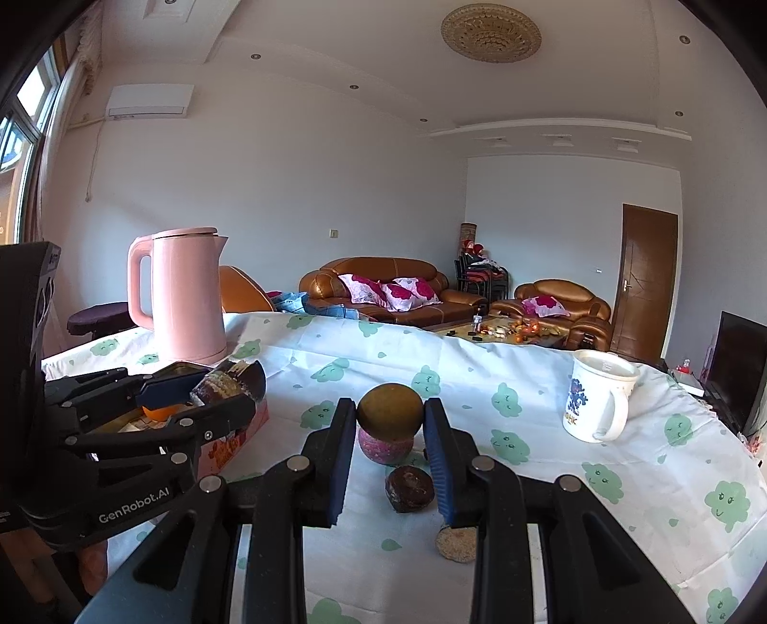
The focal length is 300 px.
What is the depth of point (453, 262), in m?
4.532
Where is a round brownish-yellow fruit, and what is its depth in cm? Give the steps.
Pixel: (389, 412)
Opposite edges: (390, 383), (390, 441)
Size in pixels = 441 - 383 = 58 px
Real size ≈ 2.4 cm
Depth = focal length * real size / size in pixels = 300 * 2.4 / 58 = 12.4 cm
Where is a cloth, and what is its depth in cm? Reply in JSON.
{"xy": [366, 555], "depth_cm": 15.7}
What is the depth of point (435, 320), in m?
2.800
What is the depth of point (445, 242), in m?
4.317
